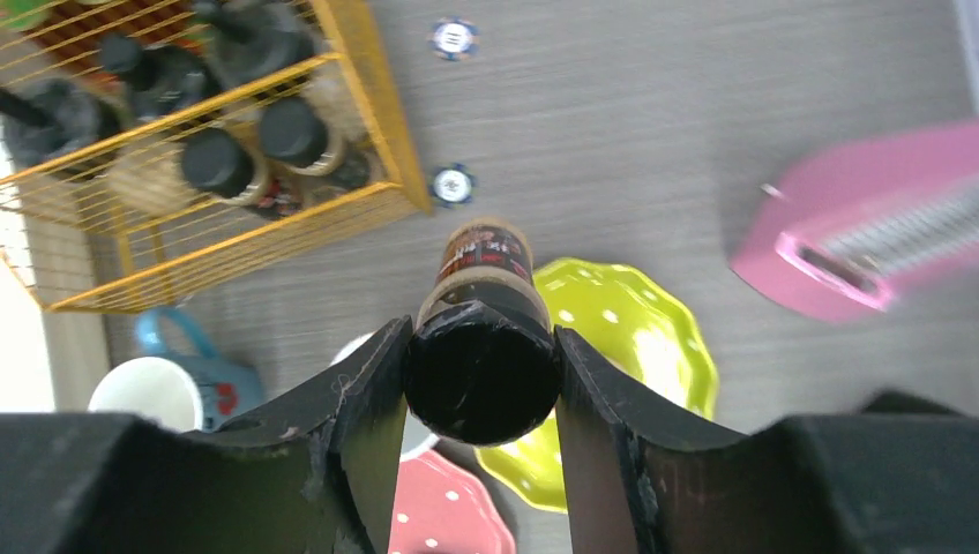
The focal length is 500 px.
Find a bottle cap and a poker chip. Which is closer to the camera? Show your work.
Bottle cap: at (215, 161), depth: about 30.1 cm
Poker chip: at (454, 39), depth: about 44.4 cm
Compare the depths: 30.1 < 44.4
Closer to the camera: bottle cap
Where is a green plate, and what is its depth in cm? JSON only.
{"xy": [603, 299], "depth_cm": 40.0}
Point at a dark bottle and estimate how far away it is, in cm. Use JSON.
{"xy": [59, 120], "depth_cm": 30.8}
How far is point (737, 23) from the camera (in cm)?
42.1
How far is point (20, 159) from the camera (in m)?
0.308
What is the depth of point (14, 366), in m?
0.431
